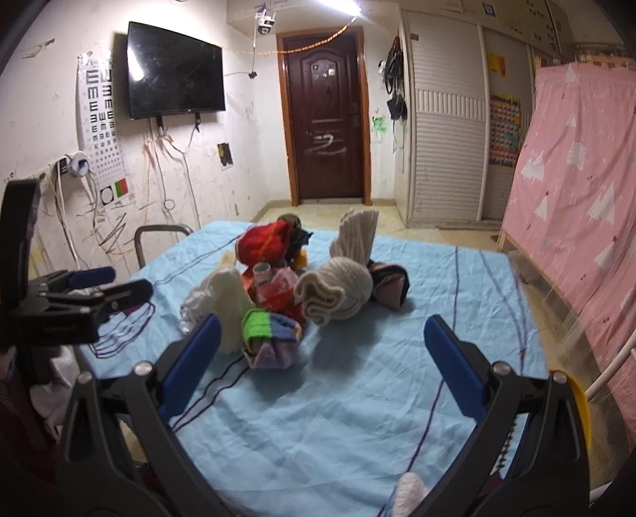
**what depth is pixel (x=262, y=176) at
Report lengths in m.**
Around 2.63 m

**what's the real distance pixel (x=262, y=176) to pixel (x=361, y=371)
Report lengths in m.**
Around 2.70 m

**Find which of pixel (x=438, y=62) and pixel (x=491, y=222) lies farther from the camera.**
Pixel (x=491, y=222)

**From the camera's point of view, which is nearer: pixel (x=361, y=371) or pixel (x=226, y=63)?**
Pixel (x=361, y=371)

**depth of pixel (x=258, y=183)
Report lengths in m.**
Around 2.52 m

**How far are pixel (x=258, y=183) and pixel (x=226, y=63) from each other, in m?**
Around 1.33 m

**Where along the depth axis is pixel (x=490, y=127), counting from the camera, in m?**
Around 1.57 m

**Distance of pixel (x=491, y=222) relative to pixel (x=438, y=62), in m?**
Around 1.55 m

